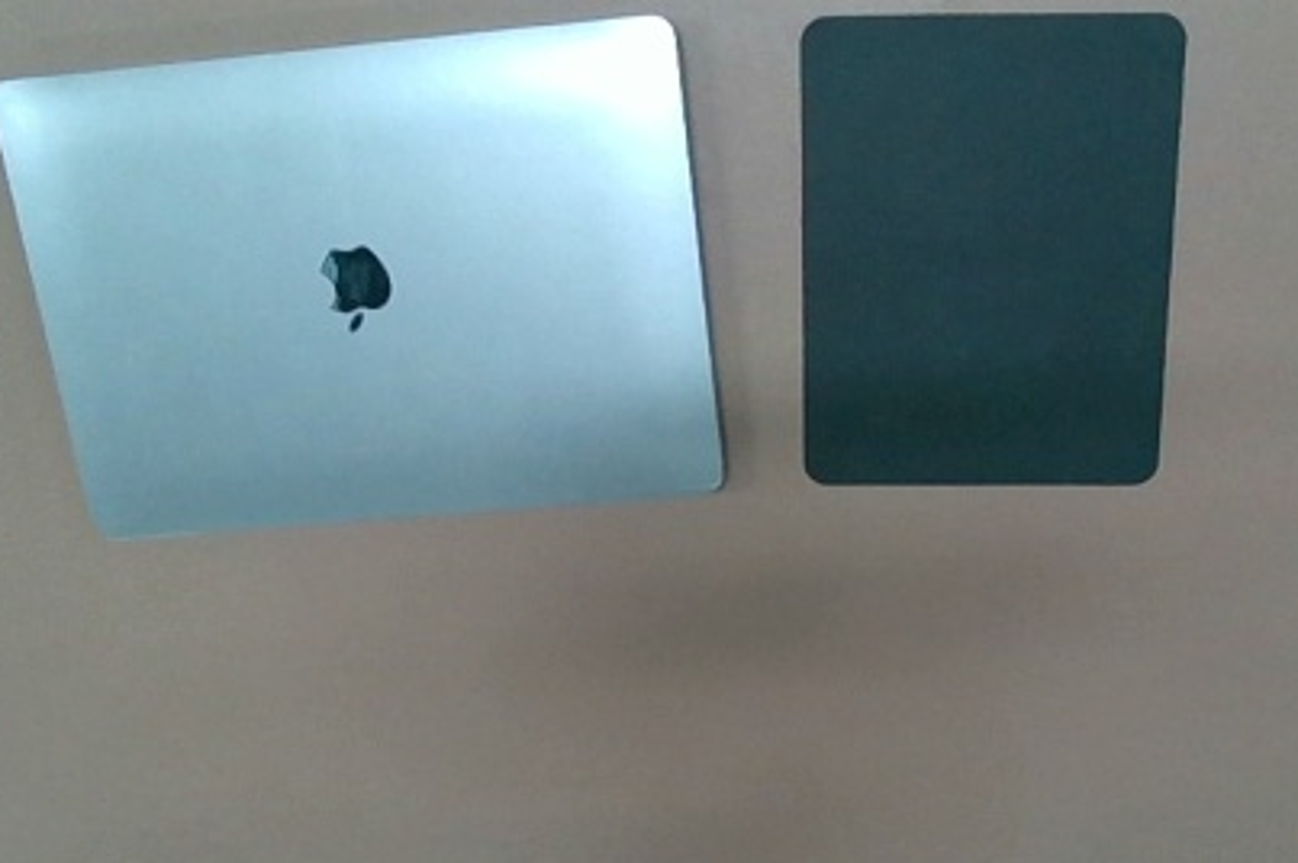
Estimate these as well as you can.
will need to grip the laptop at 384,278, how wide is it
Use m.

0.210m.

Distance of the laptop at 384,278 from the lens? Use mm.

554mm.

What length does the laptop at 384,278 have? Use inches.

11.9in.

